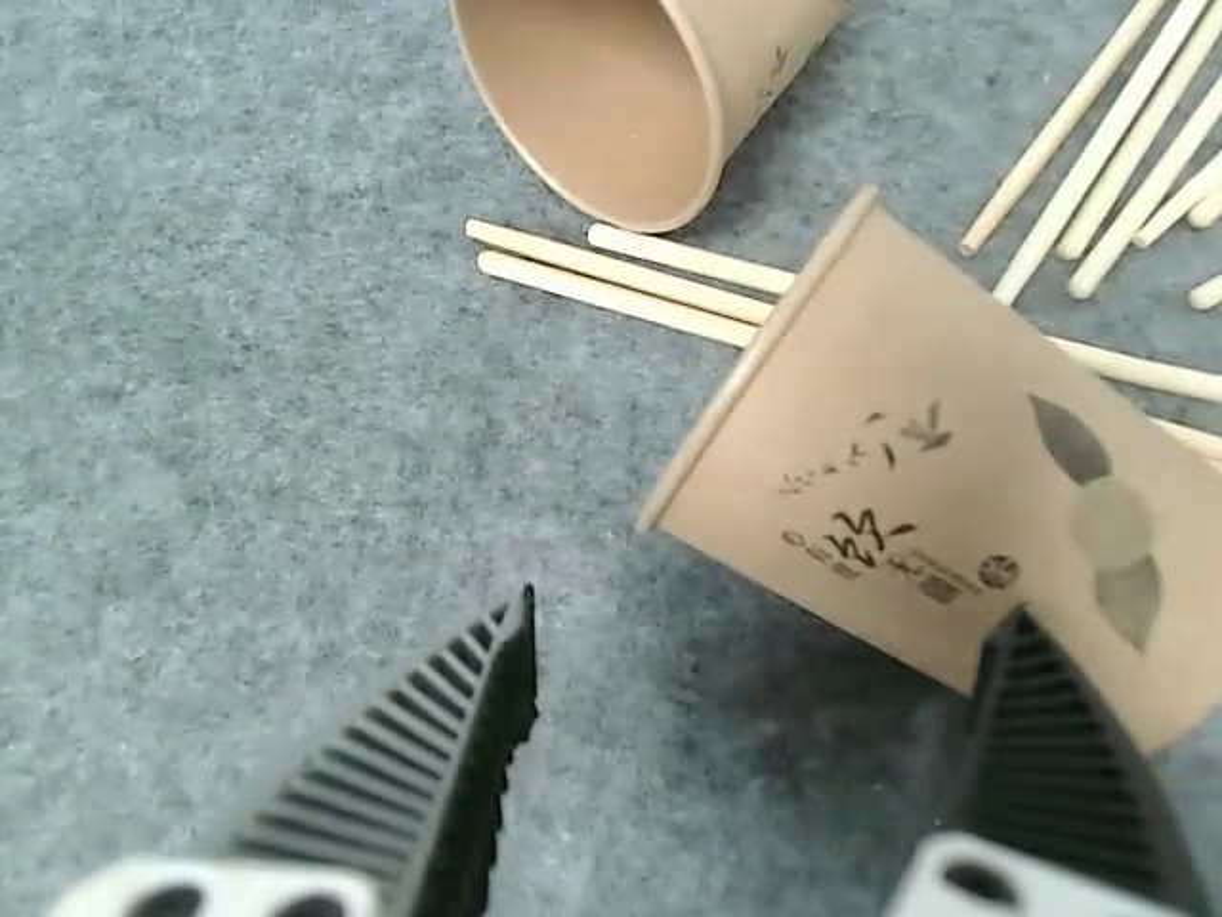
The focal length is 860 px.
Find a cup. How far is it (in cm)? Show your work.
Position in the image: (936, 518)
Opposite edges: (894, 656), (1087, 371)
Apparent size = sqrt((1087 - 894)^2 + (656 - 371)^2) = 344 px
True size: about 4.9 cm
Depth = focal length * true size / apparent size = 860 * 4.9 / 344 = 12.2 cm
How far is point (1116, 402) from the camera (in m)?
0.120
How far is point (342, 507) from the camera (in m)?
0.185
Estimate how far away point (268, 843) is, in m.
0.079
